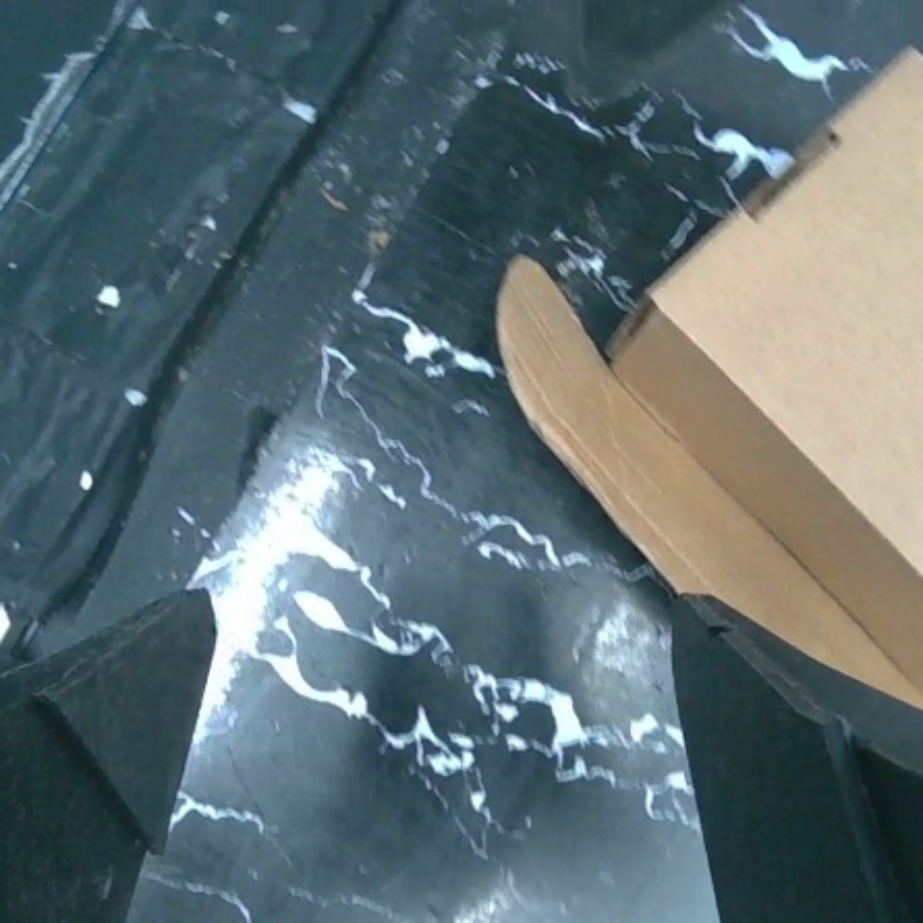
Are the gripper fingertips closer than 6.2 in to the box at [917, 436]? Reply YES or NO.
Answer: YES
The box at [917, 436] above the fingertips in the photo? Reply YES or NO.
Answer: YES
